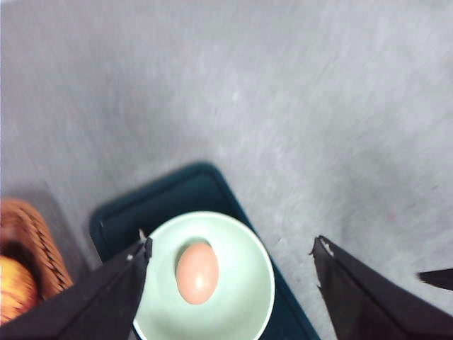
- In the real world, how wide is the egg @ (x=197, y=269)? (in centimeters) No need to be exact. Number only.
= 4
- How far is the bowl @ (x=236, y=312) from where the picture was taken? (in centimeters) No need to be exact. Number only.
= 34
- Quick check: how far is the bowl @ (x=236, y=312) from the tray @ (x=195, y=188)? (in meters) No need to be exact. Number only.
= 0.15
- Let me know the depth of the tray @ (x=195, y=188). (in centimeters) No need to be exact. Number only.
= 40
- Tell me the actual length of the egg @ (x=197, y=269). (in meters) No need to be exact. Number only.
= 0.06
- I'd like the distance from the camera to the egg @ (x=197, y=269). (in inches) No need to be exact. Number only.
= 13
